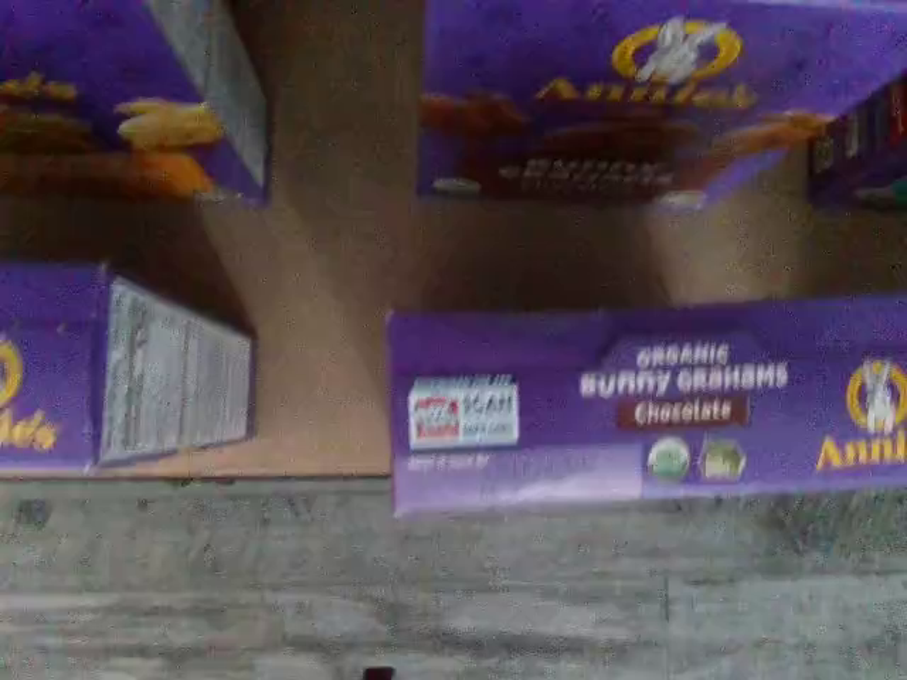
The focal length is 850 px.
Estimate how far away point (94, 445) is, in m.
0.191
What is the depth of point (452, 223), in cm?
40.2
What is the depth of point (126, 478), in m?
0.389
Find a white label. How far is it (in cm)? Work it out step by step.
Pixel: (474, 410)
Opposite edges: (408, 414), (517, 410)
Span in pixels = √((517 − 408)² + (414 − 410)²) = 109 px
Actual span ≈ 2.5 cm
Distance = focal length × actual span ÷ span in pixels = 850 × 2.5 ÷ 109 = 19.5 cm
